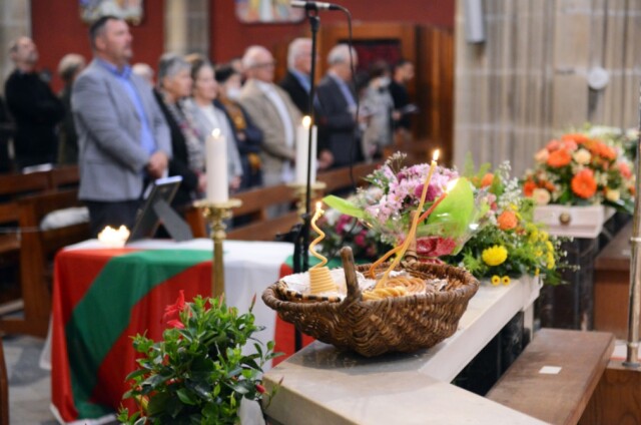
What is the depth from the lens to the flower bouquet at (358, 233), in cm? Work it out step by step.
Edges: (318, 222), (389, 249)
Real span across the view ≈ 25.8 cm
Span in the image = sqrt((389 - 318)^2 + (249 - 222)^2) = 76 px
Focal length ≈ 1100 px
Distance = focal length * real span / span in the image = 1100 * 25.8 / 76 = 373.4 cm
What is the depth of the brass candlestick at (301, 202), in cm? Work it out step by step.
Edges: (288, 186), (326, 186)
Real span across the view ≈ 14.1 cm
Span in the image = 326 - 288 = 38 px
Distance = focal length * real span / span in the image = 1100 * 14.1 / 38 = 408.2 cm
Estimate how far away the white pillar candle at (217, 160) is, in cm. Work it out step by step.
Edges: (216, 128), (217, 202)
Real span across the view ≈ 23.9 cm
Span in the image = sqrt((217 - 216)^2 + (202 - 128)^2) = 74 px
Distance = focal length * real span / span in the image = 1100 * 23.9 / 74 = 355.3 cm
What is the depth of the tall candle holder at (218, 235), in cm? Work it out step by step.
Edges: (217, 202), (219, 298)
Real span across the view ≈ 30.4 cm
Span in the image = sqrt((219 - 217)^2 + (298 - 202)^2) = 96 px
Distance = focal length * real span / span in the image = 1100 * 30.4 / 96 = 348.3 cm
